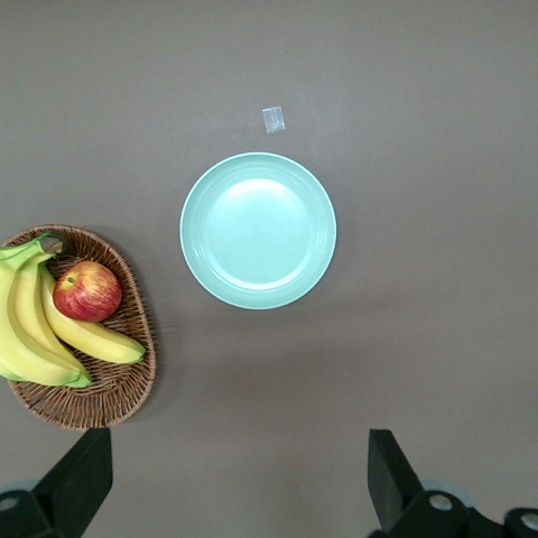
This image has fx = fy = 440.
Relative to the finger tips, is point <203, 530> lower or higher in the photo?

lower

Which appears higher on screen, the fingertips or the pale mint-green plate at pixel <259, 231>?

the pale mint-green plate at pixel <259, 231>

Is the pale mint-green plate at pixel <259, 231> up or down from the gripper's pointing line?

up

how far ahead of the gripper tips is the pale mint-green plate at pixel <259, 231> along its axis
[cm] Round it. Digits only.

41

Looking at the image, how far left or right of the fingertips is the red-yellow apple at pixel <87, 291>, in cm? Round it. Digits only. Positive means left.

+21

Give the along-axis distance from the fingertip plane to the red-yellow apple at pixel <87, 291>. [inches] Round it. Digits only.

14

